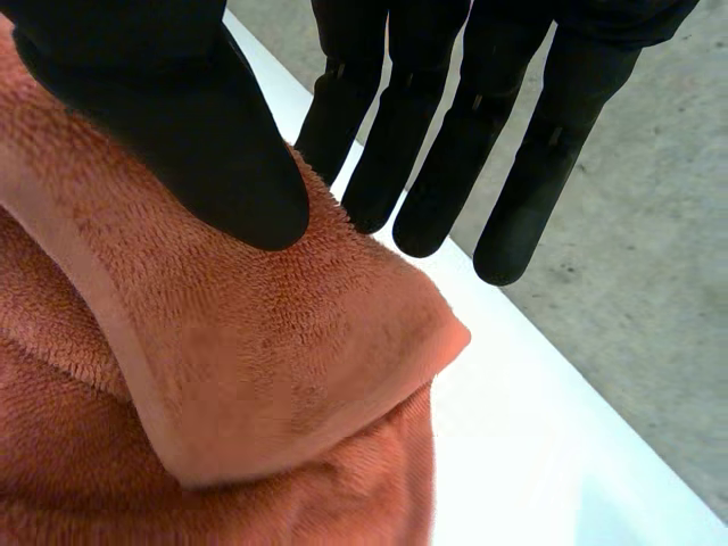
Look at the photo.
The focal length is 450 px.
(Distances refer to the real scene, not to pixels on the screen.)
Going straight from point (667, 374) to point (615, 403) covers 6.3 centimetres.
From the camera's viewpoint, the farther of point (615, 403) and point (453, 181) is point (615, 403).
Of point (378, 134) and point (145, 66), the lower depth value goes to point (145, 66).
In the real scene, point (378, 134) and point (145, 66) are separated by 8.6 centimetres, point to point.
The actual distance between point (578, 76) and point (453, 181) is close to 4.0 centimetres.
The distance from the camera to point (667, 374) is 48.7 centimetres.
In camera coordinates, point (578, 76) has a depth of 9.9 centimetres.
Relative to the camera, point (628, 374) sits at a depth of 50.6 centimetres.
